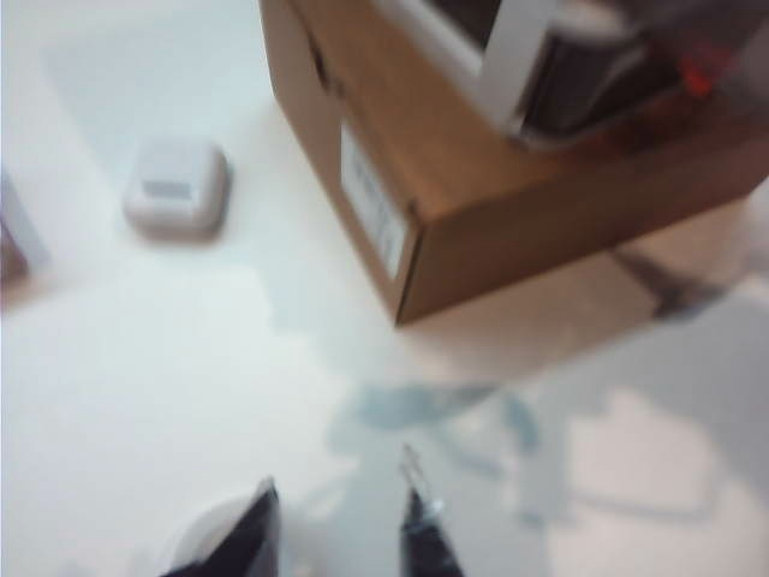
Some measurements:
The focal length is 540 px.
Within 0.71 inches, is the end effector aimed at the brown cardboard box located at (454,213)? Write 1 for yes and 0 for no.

0

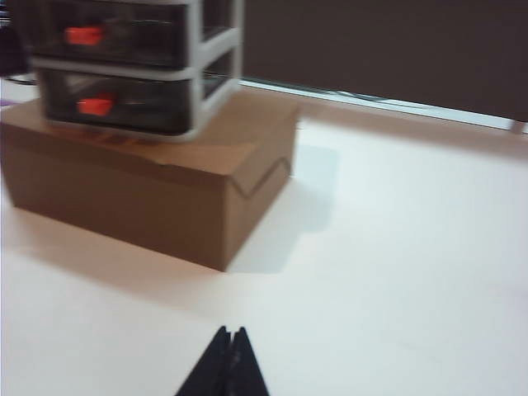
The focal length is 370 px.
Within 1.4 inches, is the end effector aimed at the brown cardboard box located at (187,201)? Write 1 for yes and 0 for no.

0

